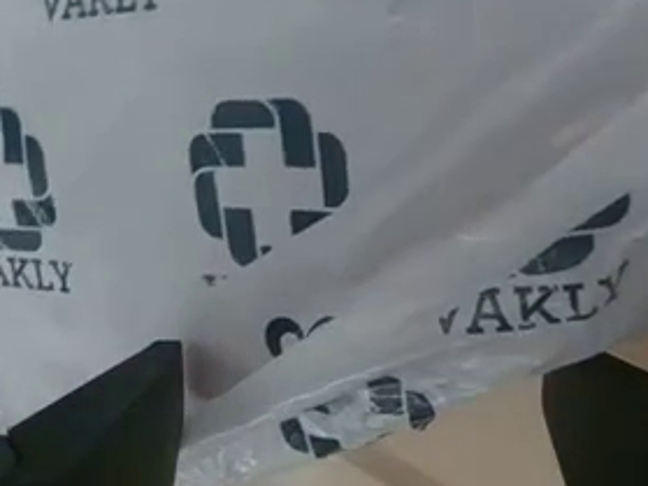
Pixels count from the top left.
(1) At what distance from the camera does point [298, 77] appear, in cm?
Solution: Along the camera's viewing axis, point [298, 77] is 10.0 centimeters out.
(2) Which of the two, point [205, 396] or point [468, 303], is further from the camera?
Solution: As for point [205, 396] and point [468, 303], the farther away is point [205, 396].
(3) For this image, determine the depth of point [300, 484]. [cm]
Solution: From where the picture was taken, point [300, 484] is about 18.0 centimeters away.
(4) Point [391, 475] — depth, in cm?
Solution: Seen from the camera, point [391, 475] lies at a depth of 16.9 centimeters.
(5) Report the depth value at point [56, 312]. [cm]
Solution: From the lens, point [56, 312] is about 12.6 centimeters away.
